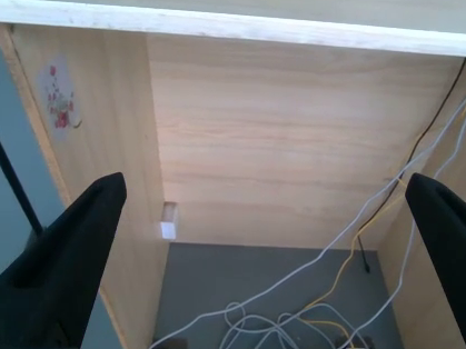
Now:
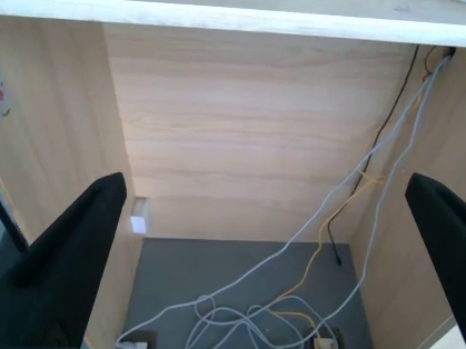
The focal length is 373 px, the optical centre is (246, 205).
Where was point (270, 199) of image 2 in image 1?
[302, 206]
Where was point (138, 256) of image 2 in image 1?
[165, 261]
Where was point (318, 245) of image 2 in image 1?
[350, 252]
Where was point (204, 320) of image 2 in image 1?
[234, 328]
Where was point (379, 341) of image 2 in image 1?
out of view
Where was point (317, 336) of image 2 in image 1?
[350, 345]
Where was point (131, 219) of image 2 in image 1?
[161, 224]
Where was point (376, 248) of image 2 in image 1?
[410, 257]
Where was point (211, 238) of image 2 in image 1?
[239, 244]
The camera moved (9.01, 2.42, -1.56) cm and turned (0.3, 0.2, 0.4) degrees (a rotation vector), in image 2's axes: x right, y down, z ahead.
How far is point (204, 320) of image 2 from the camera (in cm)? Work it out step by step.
Match in image 1: (234, 328)
Lens distortion: small
With the camera's turn undone = (234, 328) rotated by (-0.3, -0.2, -0.4) degrees = (234, 330)
Parallax in x = 234 - 204 = 30 px
Pixels from centre = 234 - 246 = -12 px
Depth = (focal length · move right - pixels from centre · move ahead) / parallax = (373 · 9.01 - (-12) · (-1.56)) / 30 = (3360.73 - 18.72) / 30 = 3342.01 / 30 = 111.4 cm
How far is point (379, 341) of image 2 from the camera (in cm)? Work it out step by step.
Match in image 1: out of view, so can't triangulate
Depth by eye ≈ 107.6 cm
